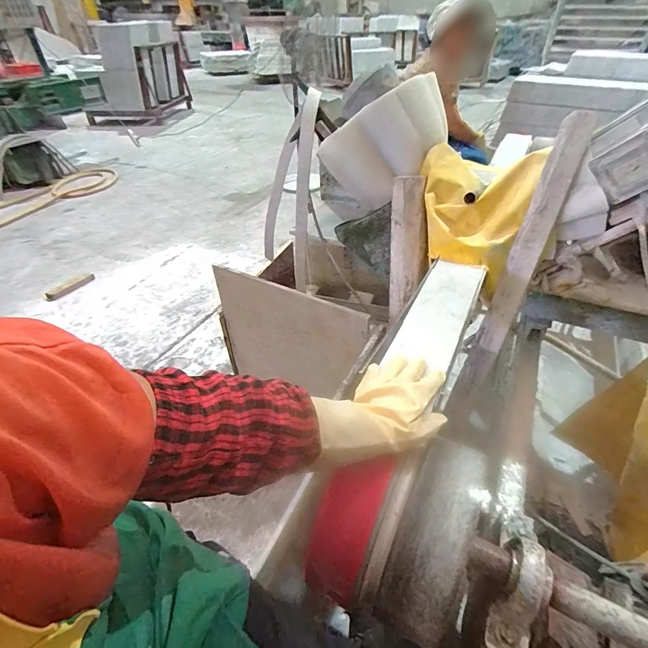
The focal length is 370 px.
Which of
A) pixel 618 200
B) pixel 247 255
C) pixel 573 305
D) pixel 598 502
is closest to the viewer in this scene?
pixel 618 200

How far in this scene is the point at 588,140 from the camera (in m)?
0.728

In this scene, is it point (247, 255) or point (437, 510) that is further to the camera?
point (247, 255)

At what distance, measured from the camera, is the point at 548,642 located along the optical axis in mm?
530

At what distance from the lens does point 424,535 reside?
443 mm

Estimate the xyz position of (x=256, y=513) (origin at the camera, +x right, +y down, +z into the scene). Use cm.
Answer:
(-20.8, 58.3, 114.9)

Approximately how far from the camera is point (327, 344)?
108.2 cm

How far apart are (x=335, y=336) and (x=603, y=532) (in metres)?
0.983

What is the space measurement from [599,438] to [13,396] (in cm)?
115.5

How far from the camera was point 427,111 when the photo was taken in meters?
0.854

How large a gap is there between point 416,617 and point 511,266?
67.5cm

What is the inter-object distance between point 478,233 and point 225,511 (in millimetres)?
1082

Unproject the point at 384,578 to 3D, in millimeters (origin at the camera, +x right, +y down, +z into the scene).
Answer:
(74, 311, 456)

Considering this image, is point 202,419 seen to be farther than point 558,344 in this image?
No

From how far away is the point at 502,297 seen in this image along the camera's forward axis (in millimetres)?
834

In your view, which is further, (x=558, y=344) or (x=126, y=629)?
(x=558, y=344)

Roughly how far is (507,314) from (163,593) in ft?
2.596

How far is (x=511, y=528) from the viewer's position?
0.588m

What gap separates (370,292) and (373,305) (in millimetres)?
68

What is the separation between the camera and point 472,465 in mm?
501

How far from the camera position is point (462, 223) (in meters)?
0.839

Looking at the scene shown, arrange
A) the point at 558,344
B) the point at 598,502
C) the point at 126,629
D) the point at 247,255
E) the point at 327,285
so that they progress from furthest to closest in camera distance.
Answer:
the point at 247,255 > the point at 327,285 > the point at 558,344 > the point at 598,502 > the point at 126,629

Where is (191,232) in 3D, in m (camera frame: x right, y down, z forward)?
(-0.877, -0.607, 2.477)
